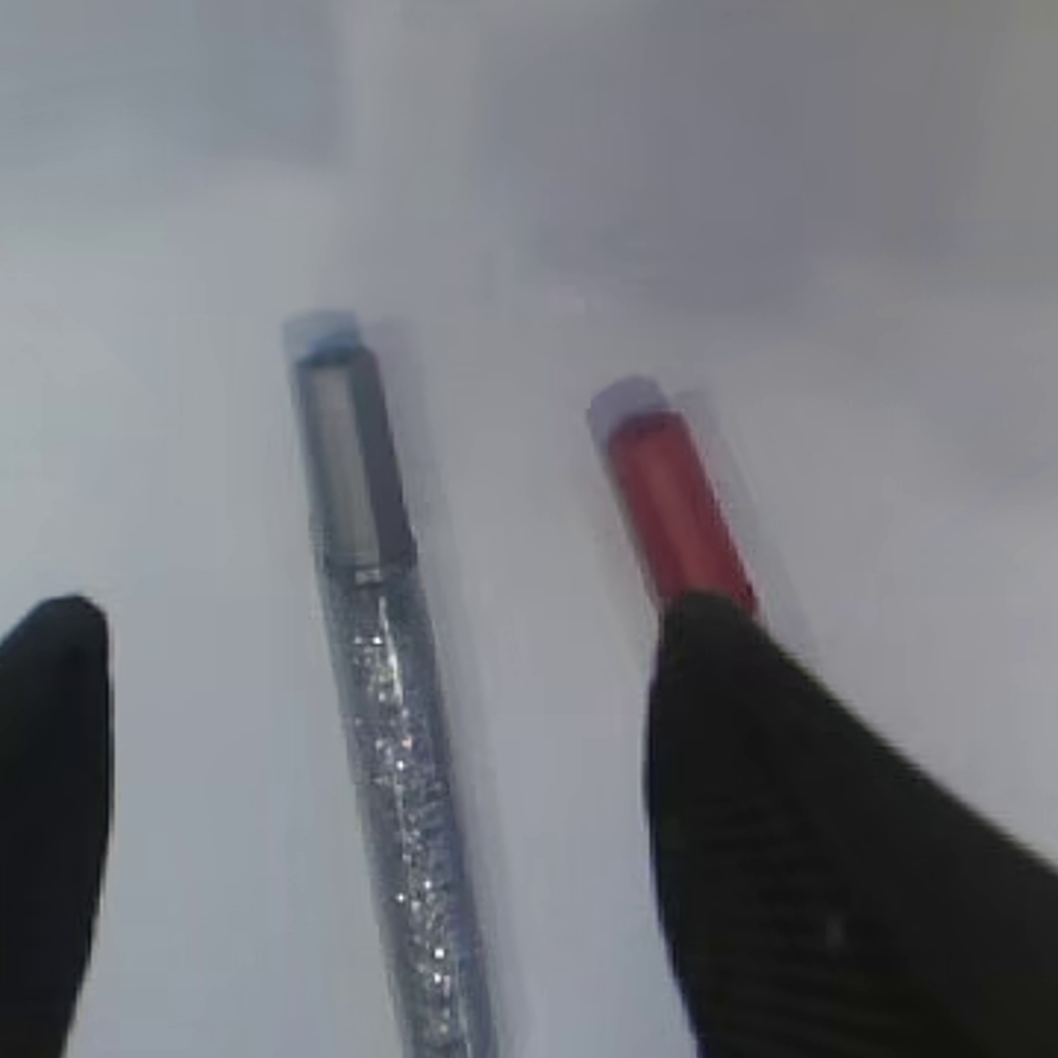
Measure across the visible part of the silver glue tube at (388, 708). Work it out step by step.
Physical span ≈ 1.4 cm
Opposite edges: (345, 716), (438, 700)
Apparent span = √((438 − 345)² + (716 − 700)²) = 94 px
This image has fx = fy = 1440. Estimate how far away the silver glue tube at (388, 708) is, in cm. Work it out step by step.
Depth = focal length × physical span ÷ apparent span = 1440 × 1.4 ÷ 94 = 21.4 cm
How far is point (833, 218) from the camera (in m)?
0.22
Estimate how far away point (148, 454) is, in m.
0.21
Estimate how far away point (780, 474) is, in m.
0.23
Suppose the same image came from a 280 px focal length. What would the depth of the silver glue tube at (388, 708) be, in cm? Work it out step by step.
Depth = focal length × physical span ÷ apparent span = 280 × 1.4 ÷ 94 = 4.2 cm
